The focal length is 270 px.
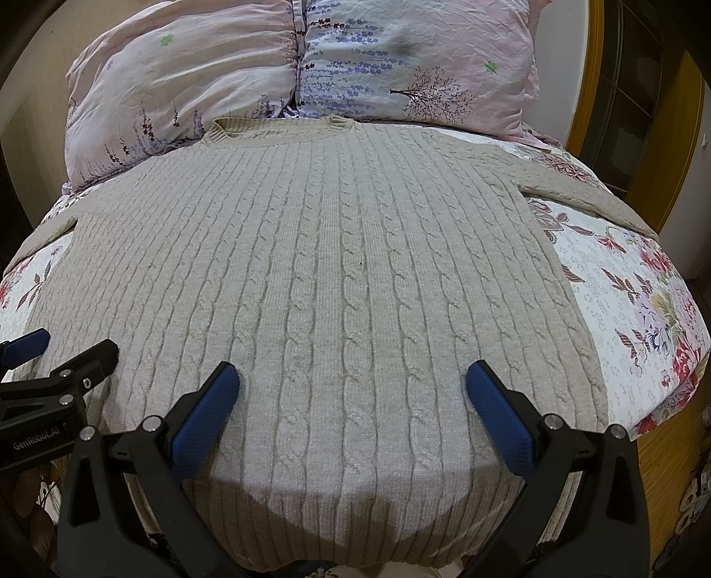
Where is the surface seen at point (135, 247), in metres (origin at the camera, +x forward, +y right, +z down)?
(0.156, -0.166, -0.032)

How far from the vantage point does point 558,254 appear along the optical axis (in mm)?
194

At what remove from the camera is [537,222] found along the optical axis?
0.601 feet

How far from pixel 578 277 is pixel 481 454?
0.185m

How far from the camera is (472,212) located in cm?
18.6

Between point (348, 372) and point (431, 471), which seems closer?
point (431, 471)

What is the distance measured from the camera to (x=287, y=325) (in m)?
0.121

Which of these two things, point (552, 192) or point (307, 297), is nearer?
point (307, 297)

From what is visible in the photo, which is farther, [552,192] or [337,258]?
[552,192]

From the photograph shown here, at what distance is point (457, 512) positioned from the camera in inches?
2.76

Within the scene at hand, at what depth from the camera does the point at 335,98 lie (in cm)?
34.6

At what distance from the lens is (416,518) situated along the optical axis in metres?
0.070

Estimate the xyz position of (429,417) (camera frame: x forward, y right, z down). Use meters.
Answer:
(0.094, 0.028, 0.049)

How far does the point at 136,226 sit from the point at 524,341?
28.9cm

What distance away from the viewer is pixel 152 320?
0.384 feet

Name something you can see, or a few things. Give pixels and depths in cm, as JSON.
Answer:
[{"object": "sweater", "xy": [544, 319], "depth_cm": 12.5}]

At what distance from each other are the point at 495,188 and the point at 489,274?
12.2 centimetres

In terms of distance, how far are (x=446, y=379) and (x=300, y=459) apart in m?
0.066
